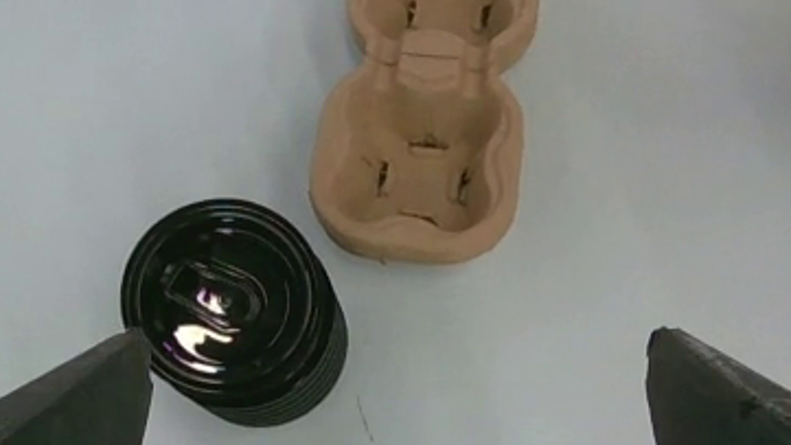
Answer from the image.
Scanning the photo from top to bottom, do you reach the cup carrier @ (x=430, y=77) before the takeout coffee @ (x=233, y=310)?
=> yes
Turn the photo upside down with a half-turn. Is the takeout coffee @ (x=233, y=310) then to the right or left of the cup carrier @ (x=430, y=77)?
=> right
If the wrist camera rolled 180 degrees about its lens axis, on which side of the takeout coffee @ (x=233, y=310) would the cup carrier @ (x=430, y=77) appear, left or right?
=> left
Sweeping a ruler's edge bottom-to-top across the picture, which object does it meet first, the cup carrier @ (x=430, y=77) or the takeout coffee @ (x=233, y=310)?
=> the takeout coffee
